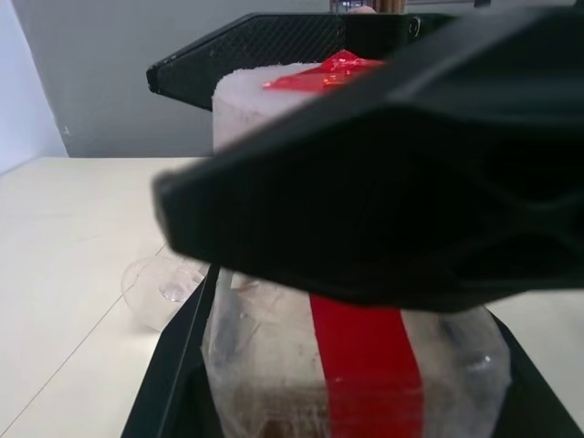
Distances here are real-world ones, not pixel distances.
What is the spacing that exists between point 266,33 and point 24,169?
0.793m

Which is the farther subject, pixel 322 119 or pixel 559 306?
pixel 559 306

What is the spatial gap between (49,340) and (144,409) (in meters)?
0.299

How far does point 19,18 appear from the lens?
649 mm

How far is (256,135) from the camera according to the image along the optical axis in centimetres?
5.7

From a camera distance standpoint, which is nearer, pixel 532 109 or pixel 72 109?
pixel 532 109

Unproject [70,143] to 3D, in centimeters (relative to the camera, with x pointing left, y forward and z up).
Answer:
(47.5, 75.3, 16.0)

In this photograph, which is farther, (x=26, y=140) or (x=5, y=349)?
(x=26, y=140)

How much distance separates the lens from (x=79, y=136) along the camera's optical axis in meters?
0.742

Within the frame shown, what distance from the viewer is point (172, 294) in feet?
1.047

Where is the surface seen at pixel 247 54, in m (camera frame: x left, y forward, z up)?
(0.013, 0.096, 0.044)

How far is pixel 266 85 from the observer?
0.244 feet

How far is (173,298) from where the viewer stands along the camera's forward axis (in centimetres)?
31.4

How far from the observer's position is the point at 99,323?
301mm

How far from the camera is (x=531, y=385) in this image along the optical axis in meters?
0.061

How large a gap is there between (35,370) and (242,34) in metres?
0.293

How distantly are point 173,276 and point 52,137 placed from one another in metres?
0.603
